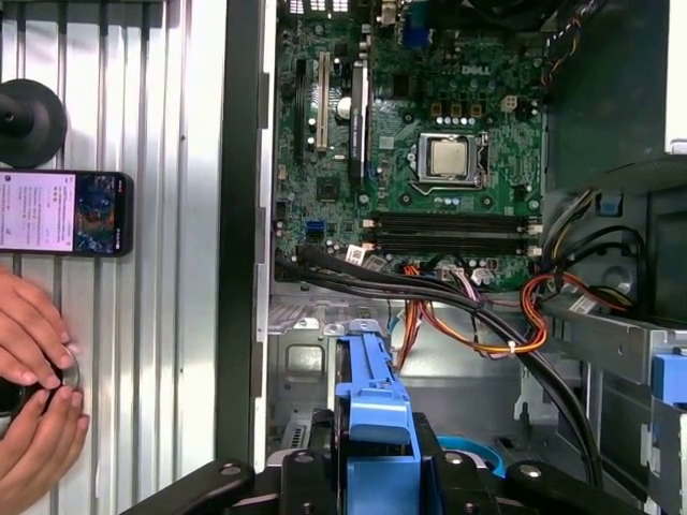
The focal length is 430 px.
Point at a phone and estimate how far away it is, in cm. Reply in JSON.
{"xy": [58, 211], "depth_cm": 39.2}
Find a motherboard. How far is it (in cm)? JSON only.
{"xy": [409, 144], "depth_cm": 38.8}
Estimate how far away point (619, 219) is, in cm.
39.9
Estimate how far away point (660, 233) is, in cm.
38.2
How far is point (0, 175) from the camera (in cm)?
39.4
